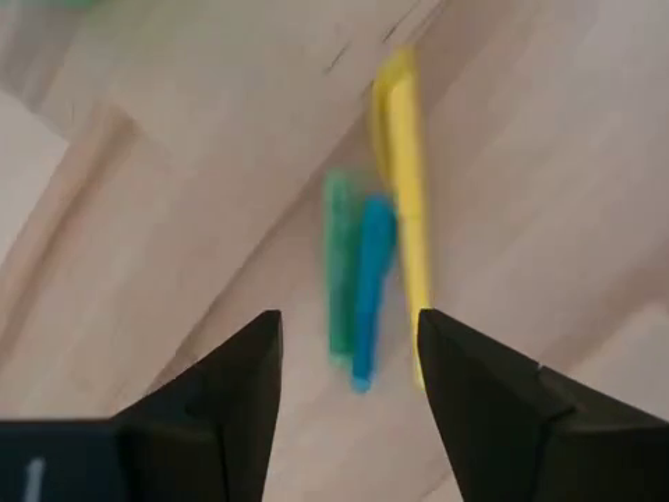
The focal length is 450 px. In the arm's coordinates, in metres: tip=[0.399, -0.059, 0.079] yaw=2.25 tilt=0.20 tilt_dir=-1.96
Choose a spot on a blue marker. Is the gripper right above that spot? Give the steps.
Blue marker: at (372, 285)
Going straight down, the gripper lands at: (356, 266)
Gap right in the picture ≈ 0.007 m
Gap up in the picture ≈ -0.008 m
Picture right, in the arm's axes = (cos(yaw), sin(yaw)) = (cos(2.25), sin(2.25)) = (-0.628, 0.778)
Picture up, in the arm's axes = (-sin(yaw), cos(yaw)) = (-0.778, -0.628)
Move = gap right * picture right + gap up * picture up = 0.007 * (-0.628, 0.778) + (-0.008) * (-0.778, -0.628) = (0.002, 0.010) m
Goal = tip + move = (0.399, -0.059) + (0.002, 0.010) = (0.401, -0.049) m
Length of the move = sqrt(0.002^2 + 0.010^2) = 0.010 m
Lined up (within 0.02 m)? 0.010 < 0.02, so yes
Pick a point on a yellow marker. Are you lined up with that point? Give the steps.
Yellow marker: at (400, 197)
Going straight down, the gripper lands at: (356, 266)
Gap right in the picture ≈ 0.017 m
Gap up in the picture ≈ 0.029 m
Picture right, in the arm's axes = (cos(yaw), sin(yaw)) = (cos(2.25), sin(2.25)) = (-0.628, 0.778)
Picture up, in the arm's axes = (-sin(yaw), cos(yaw)) = (-0.778, -0.628)
Move = gap right * picture right + gap up * picture up = 0.017 * (-0.628, 0.778) + 0.029 * (-0.778, -0.628) = (-0.033, -0.005) m
Goal = tip + move = (0.399, -0.059) + (-0.033, -0.005) = (0.366, -0.064) m
Length of the move = sqrt((-0.033)^2 + (-0.005)^2) = 0.033 m
Lined up (within 0.02 m)? 0.033 >= 0.02, so no
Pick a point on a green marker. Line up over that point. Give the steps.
Green marker: at (337, 272)
Going straight down, the gripper lands at: (356, 266)
Gap right in the picture ≈ -0.008 m
Gap up in the picture ≈ -0.004 m
Picture right, in the arm's axes = (cos(yaw), sin(yaw)) = (cos(2.25), sin(2.25)) = (-0.628, 0.778)
Picture up, in the arm's axes = (-sin(yaw), cos(yaw)) = (-0.778, -0.628)
Move = gap right * picture right + gap up * picture up = -0.008 * (-0.628, 0.778) + (-0.004) * (-0.778, -0.628) = (0.008, -0.004) m
Goal = tip + move = (0.399, -0.059) + (0.008, -0.004) = (0.407, -0.063) m
Length of the move = sqrt(0.008^2 + (-0.004)^2) = 0.009 m
Lined up to begin with (within 0.02 m)? 0.009 < 0.02, so yes
